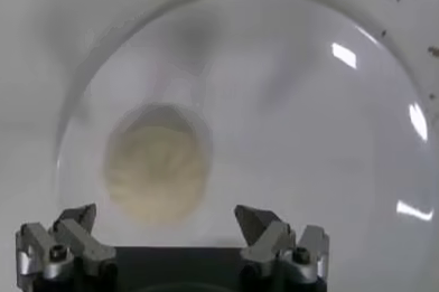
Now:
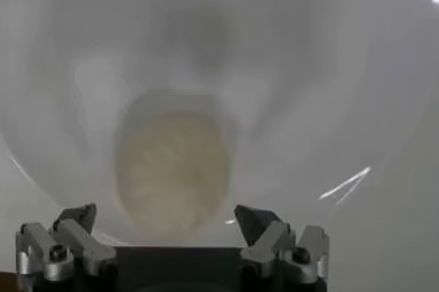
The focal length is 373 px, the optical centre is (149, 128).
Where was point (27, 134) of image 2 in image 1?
hidden
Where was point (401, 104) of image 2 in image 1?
[411, 231]
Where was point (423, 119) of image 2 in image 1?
[437, 239]
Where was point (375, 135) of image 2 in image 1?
[392, 259]
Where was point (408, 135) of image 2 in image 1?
[424, 256]
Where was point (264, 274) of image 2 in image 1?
on the gripper
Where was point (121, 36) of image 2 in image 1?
[167, 198]
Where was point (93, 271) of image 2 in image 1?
on the gripper
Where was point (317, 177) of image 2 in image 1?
out of view
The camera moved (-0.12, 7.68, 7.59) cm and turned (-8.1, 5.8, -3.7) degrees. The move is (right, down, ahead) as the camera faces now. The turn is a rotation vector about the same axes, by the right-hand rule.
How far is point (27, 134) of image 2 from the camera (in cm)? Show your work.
Match in image 1: hidden, so can't triangulate
Depth by eye ~ 25.2 cm
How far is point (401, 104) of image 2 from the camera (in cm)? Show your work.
Match in image 1: (411, 231)
Lens distortion: small
Without the rotation = (411, 231) rotated by (8.1, -5.8, 3.7) degrees = (347, 186)
Shift in y = 186 - 104 = 82 px
Pixels from centre = 186 - 128 = 58 px
Depth = (focal length * move down - pixels from centre * move ahead) / shift = (373 * 7.68 - 58 * 7.59) / 82 = (2864.64 - 440.22) / 82 = 2424.42 / 82 = 29.6 cm
